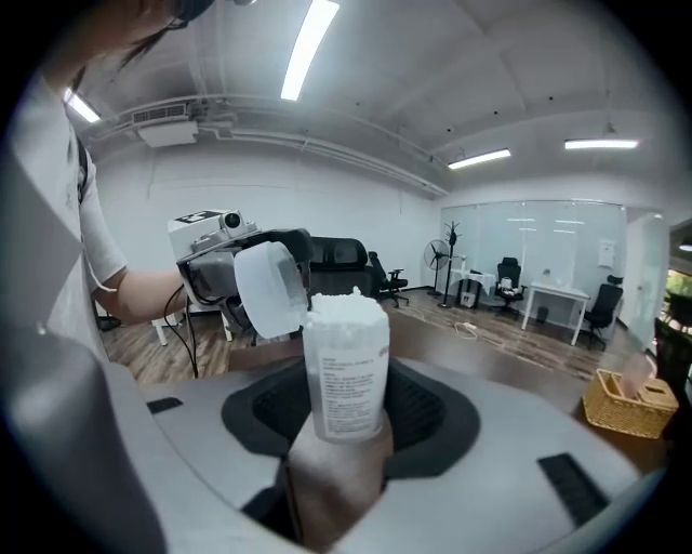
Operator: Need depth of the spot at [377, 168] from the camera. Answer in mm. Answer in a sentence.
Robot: From the lens, the spot at [377, 168] is about 2733 millimetres away.
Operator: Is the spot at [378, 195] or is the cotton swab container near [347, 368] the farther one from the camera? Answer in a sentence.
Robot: Measured from the camera, the farther of the spot at [378, 195] and the cotton swab container near [347, 368] is the spot at [378, 195].
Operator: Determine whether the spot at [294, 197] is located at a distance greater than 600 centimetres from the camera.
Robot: Nope.
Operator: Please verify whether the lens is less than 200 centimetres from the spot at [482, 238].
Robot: Nope.
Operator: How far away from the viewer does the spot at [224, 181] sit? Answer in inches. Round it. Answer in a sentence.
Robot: The distance between the lens and the spot at [224, 181] is 78 inches.
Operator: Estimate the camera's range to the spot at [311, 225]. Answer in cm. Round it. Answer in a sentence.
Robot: From the lens, the spot at [311, 225] is about 274 centimetres away.
